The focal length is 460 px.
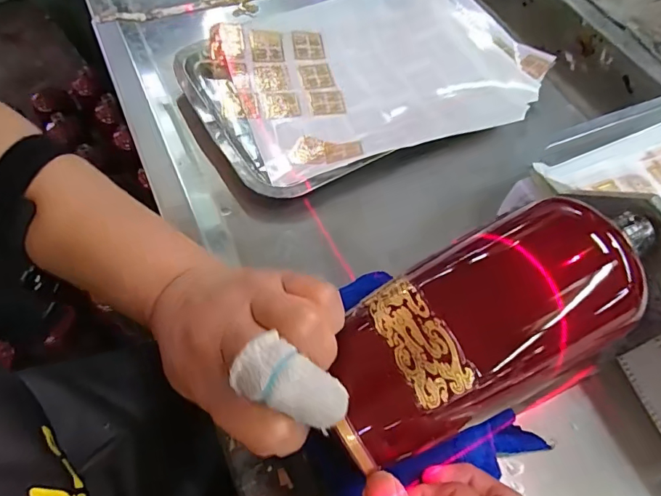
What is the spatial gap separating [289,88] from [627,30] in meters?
0.361

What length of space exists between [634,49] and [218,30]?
0.420 metres

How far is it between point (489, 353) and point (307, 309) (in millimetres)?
98

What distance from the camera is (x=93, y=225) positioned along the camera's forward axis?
0.256 m

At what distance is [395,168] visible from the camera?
16.70 inches

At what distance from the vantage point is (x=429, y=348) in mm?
206

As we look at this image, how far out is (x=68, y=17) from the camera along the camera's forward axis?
1.607 m

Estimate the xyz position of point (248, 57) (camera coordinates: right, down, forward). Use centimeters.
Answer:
(-8.1, -18.8, 46.5)

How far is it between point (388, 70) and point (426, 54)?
0.153 feet

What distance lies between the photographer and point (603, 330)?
0.227 m

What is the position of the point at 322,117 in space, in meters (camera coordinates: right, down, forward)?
(-0.008, -0.124, 0.447)

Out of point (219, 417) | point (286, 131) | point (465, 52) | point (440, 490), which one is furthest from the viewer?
point (465, 52)

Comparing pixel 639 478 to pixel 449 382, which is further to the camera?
pixel 639 478

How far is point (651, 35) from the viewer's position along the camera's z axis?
497mm

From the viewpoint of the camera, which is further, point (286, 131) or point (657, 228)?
point (286, 131)

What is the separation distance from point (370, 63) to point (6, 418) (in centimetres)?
43.7

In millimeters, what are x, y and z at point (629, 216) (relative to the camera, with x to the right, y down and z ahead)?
(161, -17, 248)

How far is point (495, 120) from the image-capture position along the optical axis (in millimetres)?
421

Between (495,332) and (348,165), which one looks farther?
(348,165)

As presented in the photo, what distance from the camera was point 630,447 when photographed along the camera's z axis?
0.320 metres

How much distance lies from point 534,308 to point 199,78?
373 millimetres

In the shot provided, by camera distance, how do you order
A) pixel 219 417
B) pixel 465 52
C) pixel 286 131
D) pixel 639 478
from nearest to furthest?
pixel 219 417, pixel 639 478, pixel 286 131, pixel 465 52

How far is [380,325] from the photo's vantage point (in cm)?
21.8
